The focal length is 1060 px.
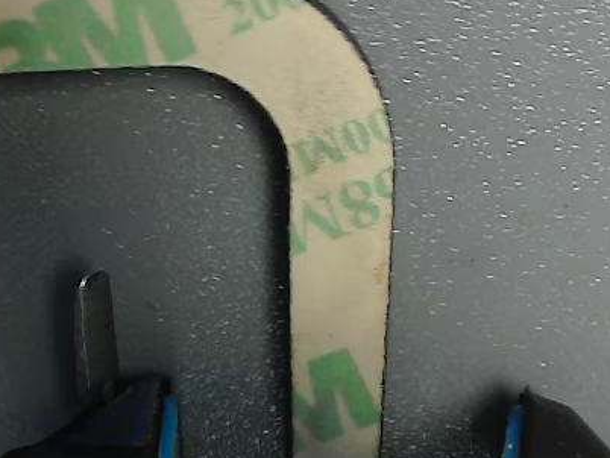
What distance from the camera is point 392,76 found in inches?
4.24

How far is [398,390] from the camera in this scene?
0.406ft

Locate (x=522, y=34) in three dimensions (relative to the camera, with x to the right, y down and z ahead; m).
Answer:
(0.023, -0.020, 0.106)

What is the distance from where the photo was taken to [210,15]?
9.8cm

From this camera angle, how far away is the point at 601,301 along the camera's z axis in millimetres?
120

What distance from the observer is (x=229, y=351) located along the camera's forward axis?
119 mm

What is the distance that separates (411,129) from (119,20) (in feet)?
0.109

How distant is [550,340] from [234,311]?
0.038 meters

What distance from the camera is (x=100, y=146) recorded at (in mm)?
109

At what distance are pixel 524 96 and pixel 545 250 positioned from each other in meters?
0.019

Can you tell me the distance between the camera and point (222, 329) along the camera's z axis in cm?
11.8

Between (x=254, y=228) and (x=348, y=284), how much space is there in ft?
0.040

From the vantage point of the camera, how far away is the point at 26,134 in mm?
108

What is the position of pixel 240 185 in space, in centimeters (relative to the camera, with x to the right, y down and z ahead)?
(-0.7, -0.5, 11.1)

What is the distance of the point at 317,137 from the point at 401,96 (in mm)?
12

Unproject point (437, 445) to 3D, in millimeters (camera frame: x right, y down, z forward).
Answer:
(17, 27, 127)

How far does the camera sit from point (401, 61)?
0.351ft
